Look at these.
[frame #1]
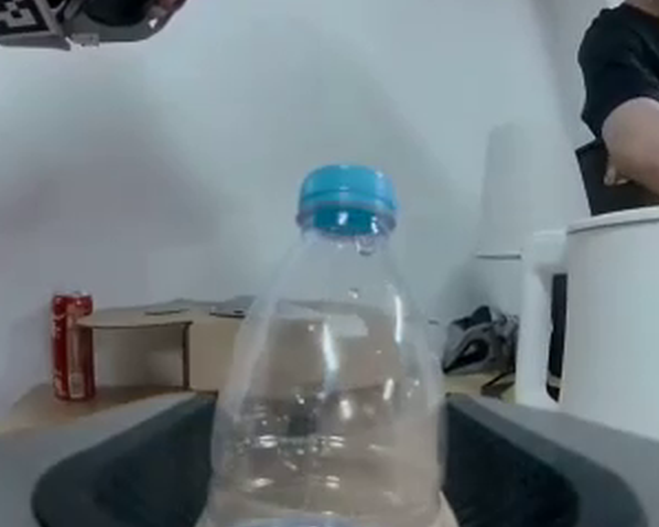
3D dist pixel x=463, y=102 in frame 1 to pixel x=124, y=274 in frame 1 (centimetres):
82.8
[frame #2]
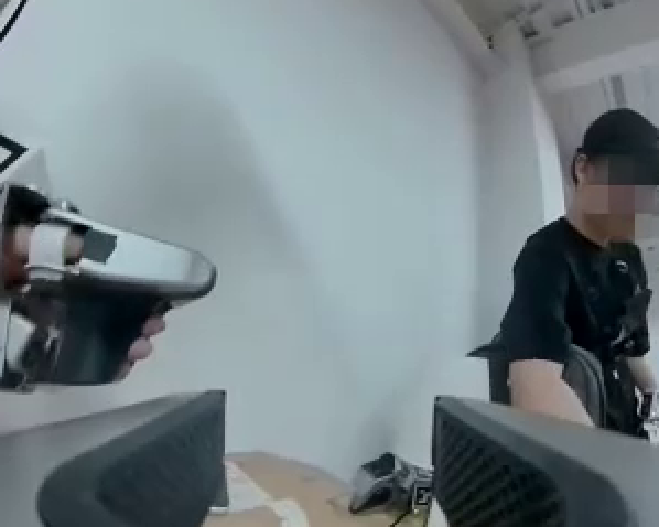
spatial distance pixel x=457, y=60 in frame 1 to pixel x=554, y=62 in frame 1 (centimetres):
59.0
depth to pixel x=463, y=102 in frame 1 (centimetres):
75.2
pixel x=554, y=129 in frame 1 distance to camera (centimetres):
93.0
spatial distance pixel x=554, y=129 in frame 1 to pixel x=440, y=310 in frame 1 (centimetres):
77.9
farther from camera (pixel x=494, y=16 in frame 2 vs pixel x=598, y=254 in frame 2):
pixel x=494, y=16 in frame 2
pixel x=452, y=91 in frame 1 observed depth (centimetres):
73.8
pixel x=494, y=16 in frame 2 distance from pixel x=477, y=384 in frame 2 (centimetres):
204.0
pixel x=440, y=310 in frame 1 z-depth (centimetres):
69.1
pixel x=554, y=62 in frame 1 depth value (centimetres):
97.7
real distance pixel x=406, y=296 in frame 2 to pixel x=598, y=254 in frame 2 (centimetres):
50.0
